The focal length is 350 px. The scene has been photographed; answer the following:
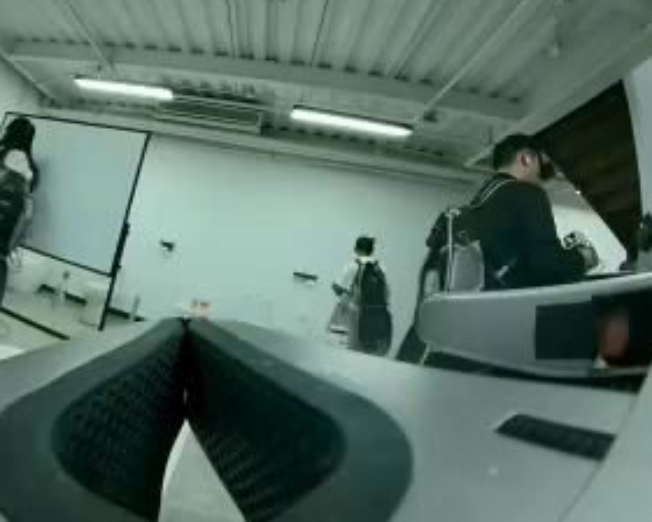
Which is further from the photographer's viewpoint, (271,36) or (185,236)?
(185,236)

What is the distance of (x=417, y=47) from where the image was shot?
3.842 meters

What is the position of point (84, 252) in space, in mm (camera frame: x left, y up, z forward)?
(1898, -41, 2434)

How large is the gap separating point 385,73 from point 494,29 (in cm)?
152.9

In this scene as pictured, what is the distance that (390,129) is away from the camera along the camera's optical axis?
5222mm

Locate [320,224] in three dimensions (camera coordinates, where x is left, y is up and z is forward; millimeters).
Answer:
(82, 574, 5887)

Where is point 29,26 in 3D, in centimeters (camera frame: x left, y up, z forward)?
(362.5, 284.0, 263.9)

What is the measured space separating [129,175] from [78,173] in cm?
47.6

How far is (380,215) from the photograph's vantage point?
244.23 inches

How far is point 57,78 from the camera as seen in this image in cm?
367.9

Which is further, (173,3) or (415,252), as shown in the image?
(415,252)

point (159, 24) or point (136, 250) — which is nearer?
point (159, 24)

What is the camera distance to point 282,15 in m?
3.240

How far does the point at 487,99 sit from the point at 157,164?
513.1cm

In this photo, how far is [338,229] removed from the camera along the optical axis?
5.992 metres

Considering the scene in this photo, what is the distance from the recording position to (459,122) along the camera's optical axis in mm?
5442

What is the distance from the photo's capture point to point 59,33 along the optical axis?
2.910 meters

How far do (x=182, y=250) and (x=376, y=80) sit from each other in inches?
150.13

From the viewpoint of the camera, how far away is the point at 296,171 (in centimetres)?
571.1

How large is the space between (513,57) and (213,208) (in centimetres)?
463.6

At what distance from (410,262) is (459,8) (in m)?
4.072
